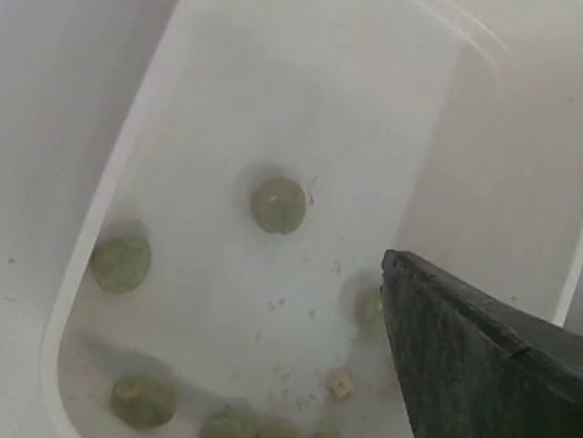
1. The spot at x=429, y=135 — depth? Measure in meters. Format: JSON
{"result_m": 0.487}
2. The spot at x=214, y=358 — depth? Measure in meters. Format: JSON
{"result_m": 0.427}
3. The spot at x=0, y=140 — depth? Measure in meters. Format: JSON
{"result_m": 0.374}
4. The spot at x=487, y=90 — depth? Measure in meters. Format: JSON
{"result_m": 0.503}
5. The spot at x=164, y=390 — depth? Measure in meters. Format: JSON
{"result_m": 0.397}
